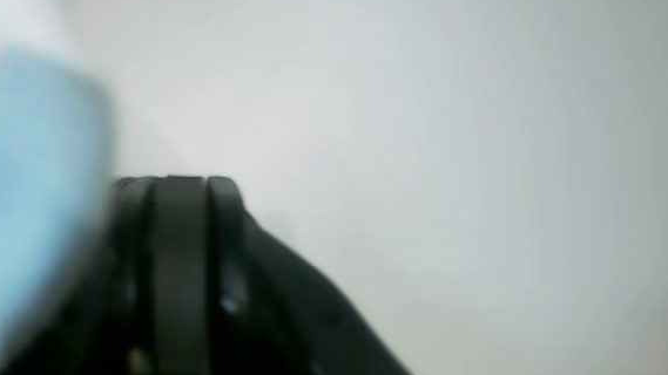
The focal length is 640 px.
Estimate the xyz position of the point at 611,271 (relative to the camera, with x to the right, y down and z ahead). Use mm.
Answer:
(54, 17, 137)

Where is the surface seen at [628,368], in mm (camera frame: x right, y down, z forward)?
(60, 38, 141)

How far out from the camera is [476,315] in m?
0.13

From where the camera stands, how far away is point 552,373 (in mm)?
135

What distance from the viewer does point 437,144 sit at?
126 mm

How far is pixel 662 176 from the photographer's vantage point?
5.48 inches

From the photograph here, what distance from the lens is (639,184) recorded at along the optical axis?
0.14 m

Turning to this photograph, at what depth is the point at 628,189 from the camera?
0.14 metres

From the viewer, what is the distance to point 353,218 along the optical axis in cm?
12.2

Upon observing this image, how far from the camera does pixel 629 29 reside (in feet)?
0.44

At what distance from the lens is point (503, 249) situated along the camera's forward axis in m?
0.13

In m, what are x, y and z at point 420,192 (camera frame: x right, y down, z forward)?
(0.015, 0.001, 0.125)
